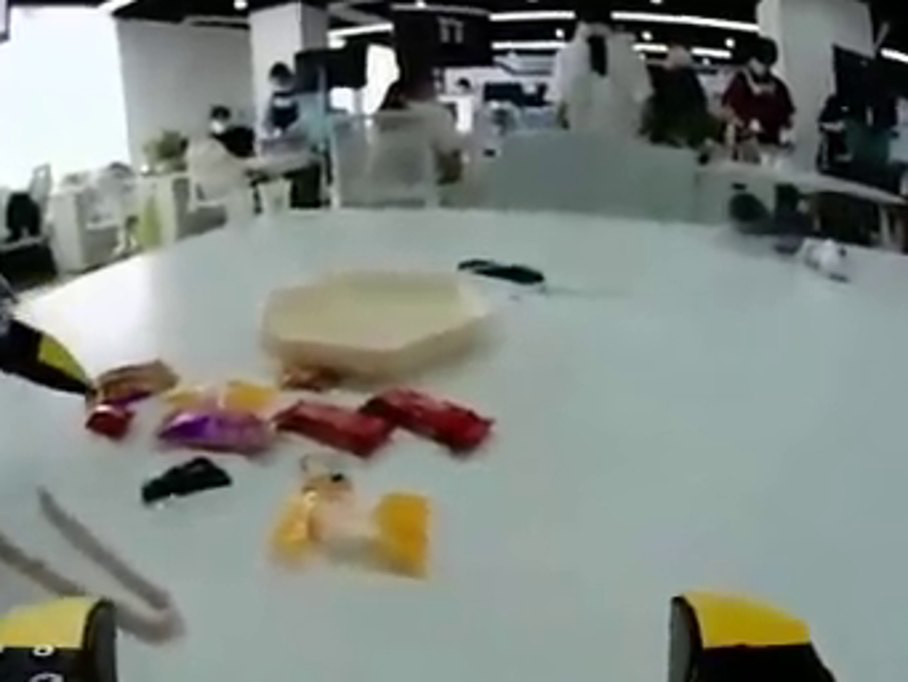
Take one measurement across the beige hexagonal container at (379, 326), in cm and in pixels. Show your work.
Real size ≈ 20.4 cm
Opposite edges: (262, 326), (485, 326)
Size in pixels = 485 - 262 = 223 px
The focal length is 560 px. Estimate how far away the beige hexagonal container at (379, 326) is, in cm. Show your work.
Depth = focal length · real size / size in pixels = 560 · 20.4 / 223 = 51.2 cm
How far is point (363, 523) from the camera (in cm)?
26.1
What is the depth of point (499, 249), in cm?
84.6
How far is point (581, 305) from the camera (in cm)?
58.3
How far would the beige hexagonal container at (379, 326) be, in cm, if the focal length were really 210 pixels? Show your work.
Depth = focal length · real size / size in pixels = 210 · 20.4 / 223 = 19.2 cm
